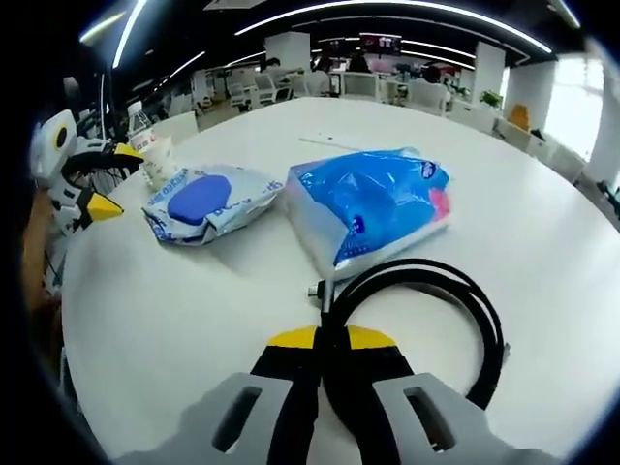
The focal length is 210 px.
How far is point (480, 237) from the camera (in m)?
0.177
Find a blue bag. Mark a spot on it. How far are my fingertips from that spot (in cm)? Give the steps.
Where the fingertips would meet: at (344, 319), depth ≈ 12.8 cm
Blue bag: at (372, 213), depth ≈ 13.1 cm
Ahead = object depth − fingertip depth = 13.1 − 12.8 = 0.3 cm
Right of the fingertips ≈ 1.8 cm
Down from the fingertips ≈ -7.0 cm
Straight-line distance = √(ahead² + right² + down²) = √(0.3² + 1.8² + (-7.0)²) = 7.2 cm
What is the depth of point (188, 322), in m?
0.123
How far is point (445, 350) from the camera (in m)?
0.107
